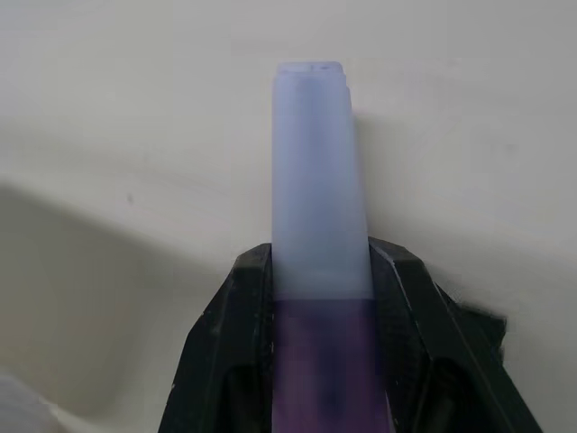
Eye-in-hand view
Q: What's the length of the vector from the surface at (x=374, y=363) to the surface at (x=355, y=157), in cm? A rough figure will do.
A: ~5 centimeters
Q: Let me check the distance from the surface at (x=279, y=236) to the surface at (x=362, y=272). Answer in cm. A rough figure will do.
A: ~2 centimeters
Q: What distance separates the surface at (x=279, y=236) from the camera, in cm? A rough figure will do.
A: ~9 centimeters
